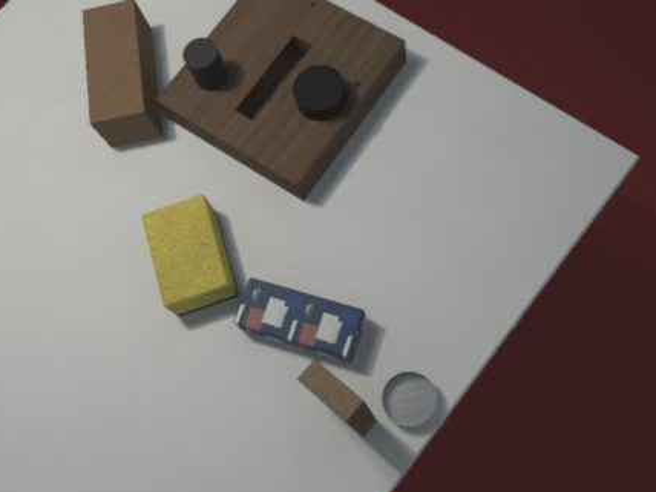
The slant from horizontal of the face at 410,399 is 0 deg.
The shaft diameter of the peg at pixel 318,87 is 2.0 inches.
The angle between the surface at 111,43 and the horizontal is 0 deg.
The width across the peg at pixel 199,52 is 1.4 inches.
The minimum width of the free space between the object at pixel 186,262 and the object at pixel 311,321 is 0.6 inches.
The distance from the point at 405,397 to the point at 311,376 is 6.2 inches.
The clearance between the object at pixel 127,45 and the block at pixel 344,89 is 0.3 inches.
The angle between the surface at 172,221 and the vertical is 90 deg.
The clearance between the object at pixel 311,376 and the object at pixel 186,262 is 5.3 inches.
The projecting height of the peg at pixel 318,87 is 0.8 inches.
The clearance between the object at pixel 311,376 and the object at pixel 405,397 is 0.4 inches.
